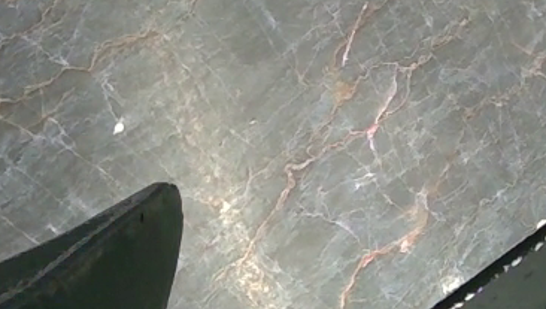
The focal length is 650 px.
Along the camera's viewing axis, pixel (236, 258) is 30.0 cm out.
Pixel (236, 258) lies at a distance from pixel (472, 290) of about 15.3 cm.
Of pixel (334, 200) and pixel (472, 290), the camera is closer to pixel (334, 200).
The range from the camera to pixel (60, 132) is 26.0 cm.
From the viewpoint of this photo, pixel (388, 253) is 33.7 cm away.
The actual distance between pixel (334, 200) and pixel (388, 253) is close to 4.6 cm.
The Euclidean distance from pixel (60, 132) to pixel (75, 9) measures 4.7 cm.
